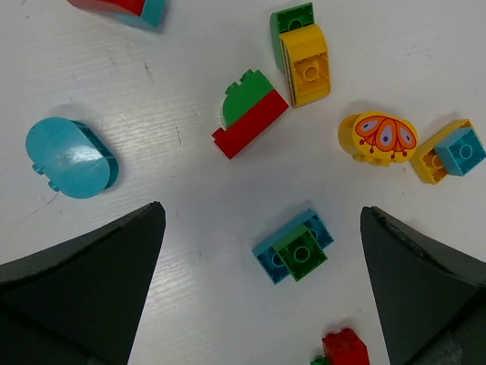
Is the yellow lego @ <304, 44> narrow enough to grasp if the fingers open to 0.02 metres? (yes/no)
Answer: No
Is the green brick @ <299, 252> too wide to fit between gripper fingers opened all the way to 0.01 metres? (yes/no)
Answer: Yes
Hey, the place where the green brick @ <299, 252> is: how would the yellow lego @ <304, 44> have to move to get there, in the camera's left/right, up/down and forward/back? Give it in metres.
Answer: Left by 0.002 metres; down by 0.163 metres; forward by 0.018 metres
